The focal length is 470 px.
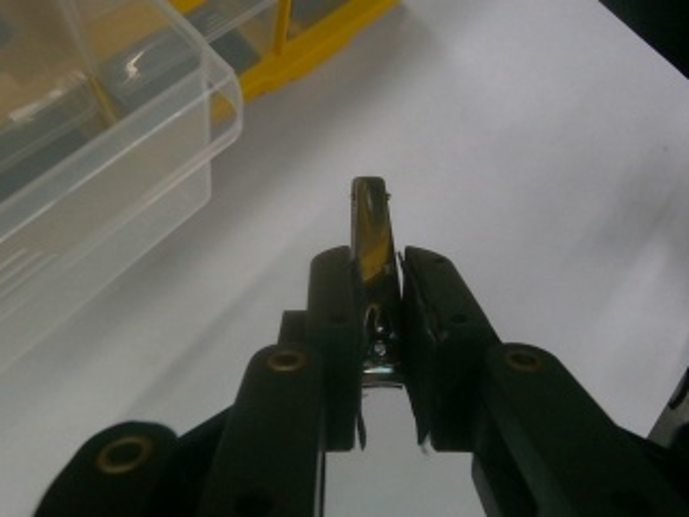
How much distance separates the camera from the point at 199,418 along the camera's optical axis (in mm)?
264

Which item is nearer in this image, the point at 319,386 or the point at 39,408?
the point at 319,386

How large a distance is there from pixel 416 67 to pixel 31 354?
0.324 metres

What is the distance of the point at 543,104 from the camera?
38.2 centimetres

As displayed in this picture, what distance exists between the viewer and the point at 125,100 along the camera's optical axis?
20.9cm

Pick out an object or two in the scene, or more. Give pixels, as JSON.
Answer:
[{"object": "pulled-out drawer", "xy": [37, 203]}]

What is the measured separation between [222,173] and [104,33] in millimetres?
127

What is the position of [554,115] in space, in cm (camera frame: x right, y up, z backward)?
(17.0, 11.6, -38.2)

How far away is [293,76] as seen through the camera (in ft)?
1.072

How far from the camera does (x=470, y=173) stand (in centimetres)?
34.9

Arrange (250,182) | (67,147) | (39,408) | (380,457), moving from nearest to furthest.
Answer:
(67,147)
(39,408)
(380,457)
(250,182)

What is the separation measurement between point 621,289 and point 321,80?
0.271 metres

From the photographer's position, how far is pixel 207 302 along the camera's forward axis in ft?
0.924

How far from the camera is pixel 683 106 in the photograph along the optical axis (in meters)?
0.417

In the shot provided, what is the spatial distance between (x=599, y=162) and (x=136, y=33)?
34.7 cm

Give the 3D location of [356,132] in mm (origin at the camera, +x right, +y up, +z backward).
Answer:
(8, 90, -335)

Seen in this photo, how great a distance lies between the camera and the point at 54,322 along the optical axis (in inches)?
9.41
